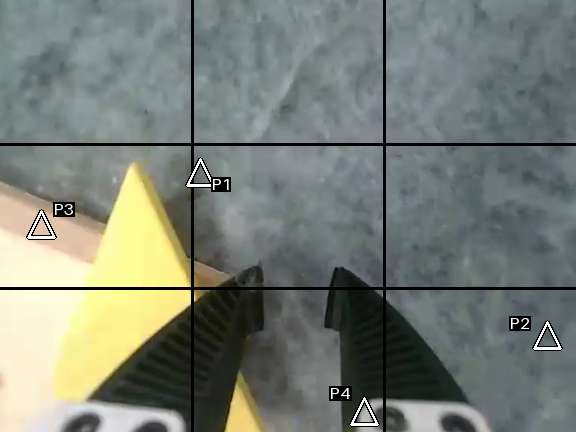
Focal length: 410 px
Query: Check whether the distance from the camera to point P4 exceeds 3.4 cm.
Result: yep
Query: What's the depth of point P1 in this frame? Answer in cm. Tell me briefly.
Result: Depth: 12.4 cm.
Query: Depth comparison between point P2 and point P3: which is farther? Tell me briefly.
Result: Point P2.
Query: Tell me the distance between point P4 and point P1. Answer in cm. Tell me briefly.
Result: About 8.0 cm, straight-line.
